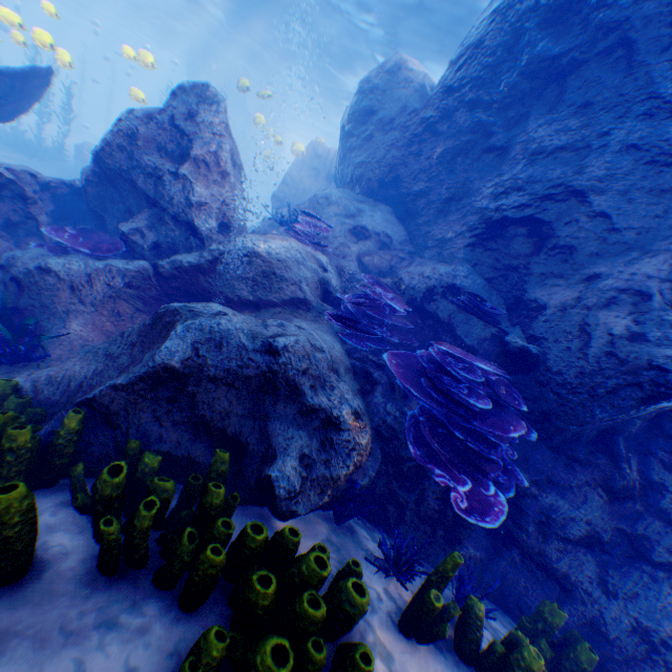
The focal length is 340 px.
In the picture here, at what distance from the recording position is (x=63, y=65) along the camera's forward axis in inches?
434

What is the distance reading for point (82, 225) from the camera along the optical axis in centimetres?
726

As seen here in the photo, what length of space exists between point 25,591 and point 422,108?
9.48 meters

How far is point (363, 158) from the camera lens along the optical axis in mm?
8953

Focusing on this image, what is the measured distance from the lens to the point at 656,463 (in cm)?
424

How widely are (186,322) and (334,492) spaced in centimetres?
233

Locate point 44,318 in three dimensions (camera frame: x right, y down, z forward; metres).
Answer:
(-4.29, -0.25, 4.95)

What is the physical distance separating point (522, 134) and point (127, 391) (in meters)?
7.32

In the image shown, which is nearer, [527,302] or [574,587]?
[574,587]

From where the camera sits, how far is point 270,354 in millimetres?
3252

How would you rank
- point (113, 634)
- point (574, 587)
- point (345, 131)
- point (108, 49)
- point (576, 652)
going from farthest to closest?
point (108, 49), point (345, 131), point (574, 587), point (576, 652), point (113, 634)

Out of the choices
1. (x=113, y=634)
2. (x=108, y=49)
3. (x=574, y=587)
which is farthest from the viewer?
(x=108, y=49)

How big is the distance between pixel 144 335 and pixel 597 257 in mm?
6115

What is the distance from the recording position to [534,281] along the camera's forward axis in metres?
5.46

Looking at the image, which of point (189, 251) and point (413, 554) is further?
point (189, 251)

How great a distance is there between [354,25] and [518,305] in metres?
19.3

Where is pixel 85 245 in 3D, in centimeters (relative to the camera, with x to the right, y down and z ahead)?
(-408, -148, 548)

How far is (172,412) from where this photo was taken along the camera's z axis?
10.2ft

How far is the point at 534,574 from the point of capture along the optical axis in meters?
4.20

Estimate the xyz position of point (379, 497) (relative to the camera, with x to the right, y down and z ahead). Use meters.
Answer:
(0.56, 2.06, 4.29)

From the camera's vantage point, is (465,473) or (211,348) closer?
(211,348)

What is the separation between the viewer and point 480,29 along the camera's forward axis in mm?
6559

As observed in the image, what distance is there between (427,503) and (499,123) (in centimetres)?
689
